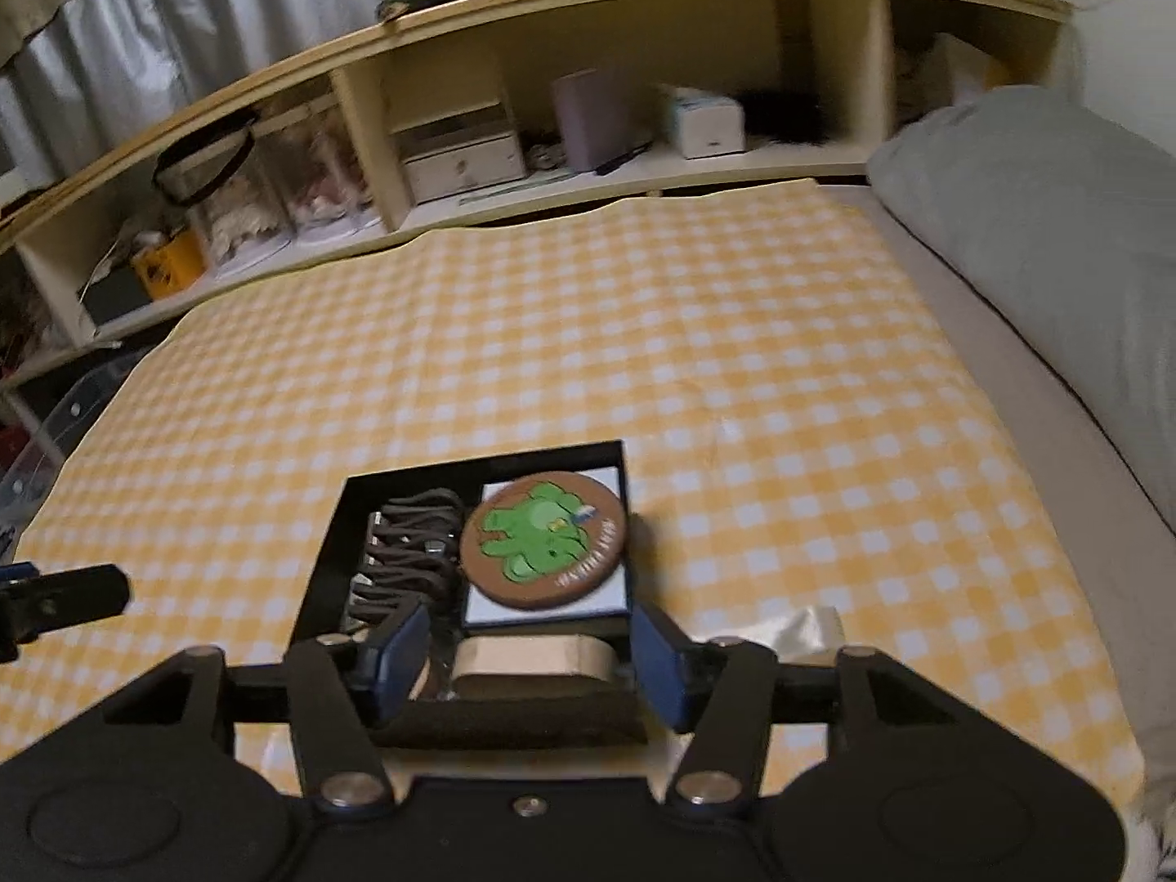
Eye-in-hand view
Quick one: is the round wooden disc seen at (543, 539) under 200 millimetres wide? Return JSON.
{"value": true}

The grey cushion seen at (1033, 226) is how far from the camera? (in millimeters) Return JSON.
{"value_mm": 405}

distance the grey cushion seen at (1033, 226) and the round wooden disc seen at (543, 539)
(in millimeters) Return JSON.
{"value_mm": 547}

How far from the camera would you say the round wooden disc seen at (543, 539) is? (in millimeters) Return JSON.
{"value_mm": 349}

